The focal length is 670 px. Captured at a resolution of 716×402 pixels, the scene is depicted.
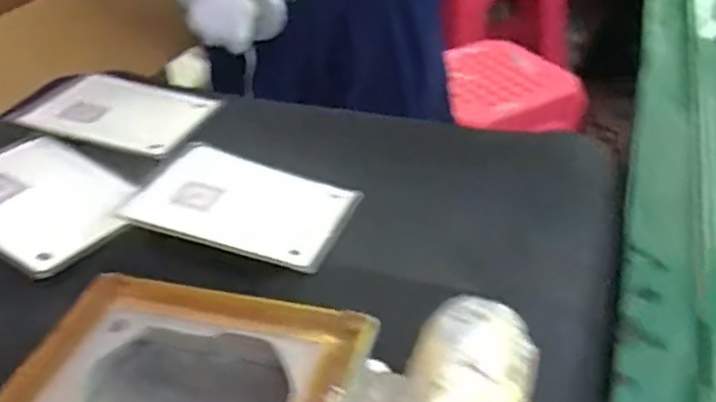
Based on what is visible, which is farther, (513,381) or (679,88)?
(679,88)

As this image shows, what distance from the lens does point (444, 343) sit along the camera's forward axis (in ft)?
1.347

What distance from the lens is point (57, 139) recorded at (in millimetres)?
678

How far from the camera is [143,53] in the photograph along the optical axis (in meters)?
1.307

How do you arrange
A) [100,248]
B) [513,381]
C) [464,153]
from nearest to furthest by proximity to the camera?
1. [513,381]
2. [100,248]
3. [464,153]

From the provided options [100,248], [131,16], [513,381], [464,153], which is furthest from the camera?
[131,16]

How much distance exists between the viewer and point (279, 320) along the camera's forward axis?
444mm

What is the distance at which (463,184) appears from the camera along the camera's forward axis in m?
0.609

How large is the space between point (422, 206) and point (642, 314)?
20.6 centimetres

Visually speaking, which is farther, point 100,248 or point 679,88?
point 679,88

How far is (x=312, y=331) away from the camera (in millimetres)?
434

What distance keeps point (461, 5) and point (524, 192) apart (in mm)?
1281

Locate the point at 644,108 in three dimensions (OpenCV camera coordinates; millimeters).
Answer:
(288, -93, 678)

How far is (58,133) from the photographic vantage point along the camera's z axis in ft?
2.237

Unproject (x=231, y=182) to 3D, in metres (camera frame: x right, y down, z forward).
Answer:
(-0.113, -0.016, 0.598)

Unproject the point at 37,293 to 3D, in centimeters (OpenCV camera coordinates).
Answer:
(-26.9, 7.7, 56.1)

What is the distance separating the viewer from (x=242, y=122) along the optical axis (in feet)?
2.454

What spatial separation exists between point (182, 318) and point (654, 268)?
345 mm

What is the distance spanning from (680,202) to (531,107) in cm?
69.2

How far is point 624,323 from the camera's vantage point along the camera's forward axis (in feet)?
1.560

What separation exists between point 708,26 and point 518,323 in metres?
0.584

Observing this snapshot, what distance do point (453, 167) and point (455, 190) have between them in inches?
1.22

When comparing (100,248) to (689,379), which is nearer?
(689,379)
